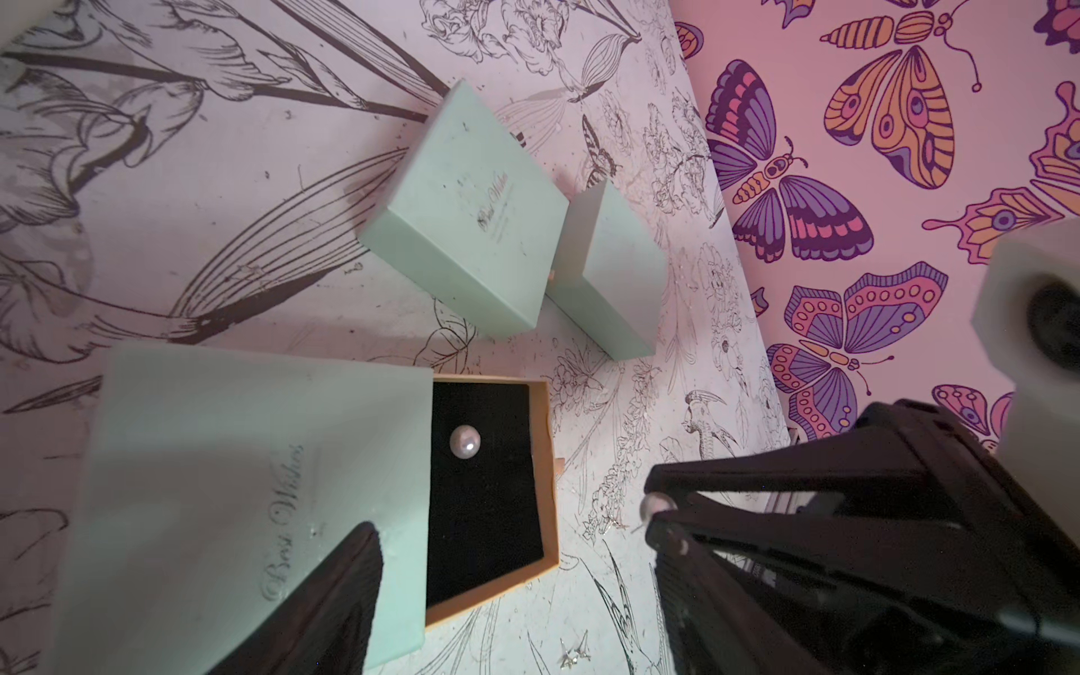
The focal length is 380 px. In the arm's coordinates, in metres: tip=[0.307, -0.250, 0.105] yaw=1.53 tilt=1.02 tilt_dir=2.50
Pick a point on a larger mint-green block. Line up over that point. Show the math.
Larger mint-green block: pixel (467, 226)
Going straight down, the gripper lands at: (410, 521)
Gap right in the image ≈ 0.015 m
Gap up in the image ≈ 0.118 m
Image right, in the arm's axes = (cos(yaw), sin(yaw)) = (cos(1.53), sin(1.53)) = (0.041, 0.999)
Image up, in the arm's axes = (-sin(yaw), cos(yaw)) = (-0.999, 0.041)
Move = gap right × image right + gap up × image up = 0.015 × (0.041, 0.999) + 0.118 × (-0.999, 0.041) = (-0.117, 0.020) m
New position = tip + move = (0.307, -0.250) + (-0.117, 0.020) = (0.190, -0.230) m
Length of the move = √((-0.117)² + 0.020²) = 0.119 m
Lined up before moving (within 0.02 m)? 0.119 ≥ 0.02, so no
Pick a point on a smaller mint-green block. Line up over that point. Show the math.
Smaller mint-green block: pixel (609, 268)
Going straight down, the gripper lands at: (410, 521)
Gap right in the image ≈ 0.129 m
Gap up in the image ≈ 0.135 m
Image right, in the arm's axes = (cos(yaw), sin(yaw)) = (cos(1.53), sin(1.53)) = (0.041, 0.999)
Image up, in the arm's axes = (-sin(yaw), cos(yaw)) = (-0.999, 0.041)
Move = gap right × image right + gap up × image up = 0.129 × (0.041, 0.999) + 0.135 × (-0.999, 0.041) = (-0.130, 0.134) m
New position = tip + move = (0.307, -0.250) + (-0.130, 0.134) = (0.177, -0.116) m
Length of the move = √((-0.130)² + 0.134²) = 0.187 m
Lined up before moving (within 0.02 m)? 0.187 ≥ 0.02, so no
